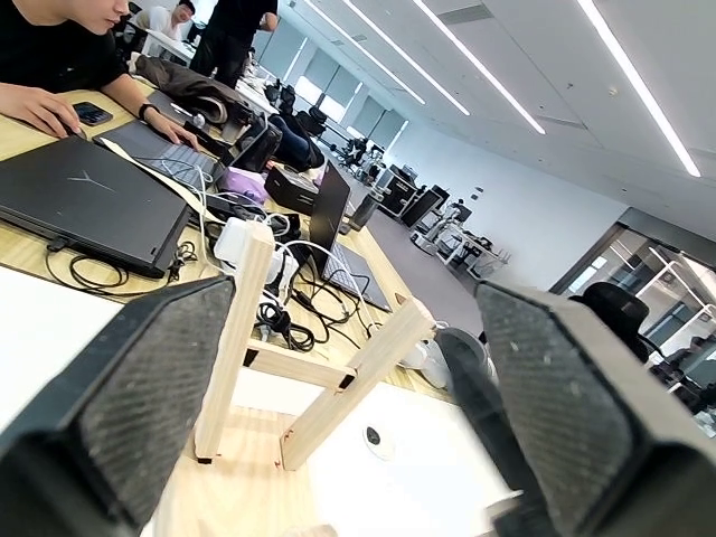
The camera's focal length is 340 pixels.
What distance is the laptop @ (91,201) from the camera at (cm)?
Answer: 53.4 centimeters
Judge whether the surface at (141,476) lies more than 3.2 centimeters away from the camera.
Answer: yes
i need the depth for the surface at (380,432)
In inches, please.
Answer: 20.6 inches
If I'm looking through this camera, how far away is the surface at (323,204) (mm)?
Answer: 1005 millimeters
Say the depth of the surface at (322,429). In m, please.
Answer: 0.349 meters
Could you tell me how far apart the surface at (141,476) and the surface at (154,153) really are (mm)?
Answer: 1021 millimeters
